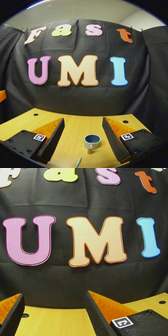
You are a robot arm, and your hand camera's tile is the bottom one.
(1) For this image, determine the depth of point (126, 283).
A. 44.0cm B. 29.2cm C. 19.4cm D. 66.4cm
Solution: D
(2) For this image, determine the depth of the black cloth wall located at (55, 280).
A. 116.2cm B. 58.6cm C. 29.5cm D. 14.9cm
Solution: B
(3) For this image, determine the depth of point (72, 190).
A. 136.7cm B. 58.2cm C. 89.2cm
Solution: B
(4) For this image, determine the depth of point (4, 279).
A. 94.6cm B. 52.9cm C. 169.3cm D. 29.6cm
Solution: B
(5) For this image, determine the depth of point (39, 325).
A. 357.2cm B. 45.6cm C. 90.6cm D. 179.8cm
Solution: B
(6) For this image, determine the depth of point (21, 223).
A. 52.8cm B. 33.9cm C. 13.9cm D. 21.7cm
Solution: A
